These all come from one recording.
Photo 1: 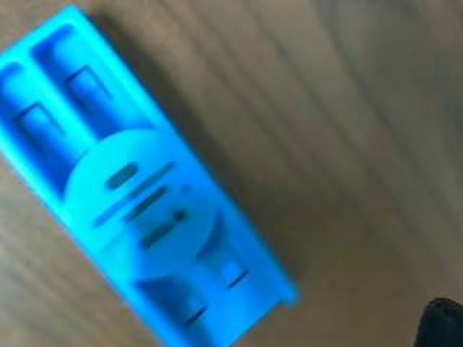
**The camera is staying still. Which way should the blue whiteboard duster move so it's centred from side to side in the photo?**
right

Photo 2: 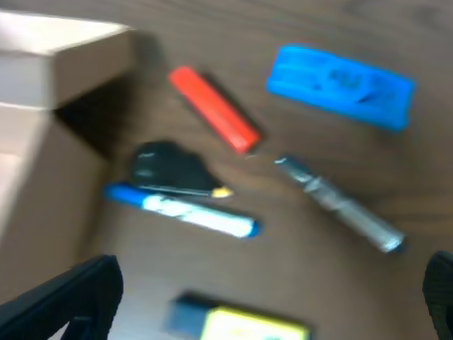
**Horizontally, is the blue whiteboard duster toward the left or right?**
right

